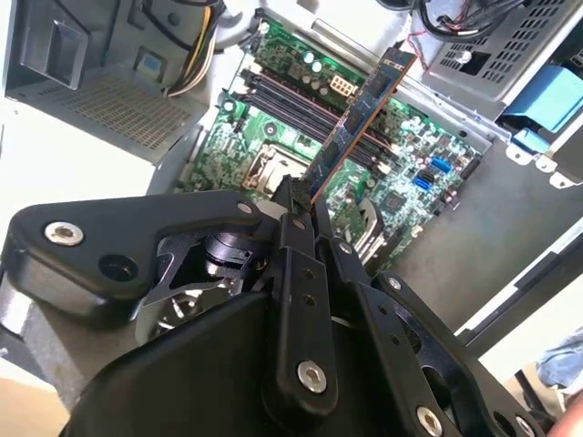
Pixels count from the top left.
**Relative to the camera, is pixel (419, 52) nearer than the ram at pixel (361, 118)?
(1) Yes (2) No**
2

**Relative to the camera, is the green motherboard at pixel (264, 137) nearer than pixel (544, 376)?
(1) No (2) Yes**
2

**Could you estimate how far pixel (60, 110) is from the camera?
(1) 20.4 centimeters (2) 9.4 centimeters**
1

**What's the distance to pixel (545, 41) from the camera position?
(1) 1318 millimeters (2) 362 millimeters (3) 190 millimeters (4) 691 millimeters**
3

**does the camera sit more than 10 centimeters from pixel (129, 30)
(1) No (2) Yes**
2

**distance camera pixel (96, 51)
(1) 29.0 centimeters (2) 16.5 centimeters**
1

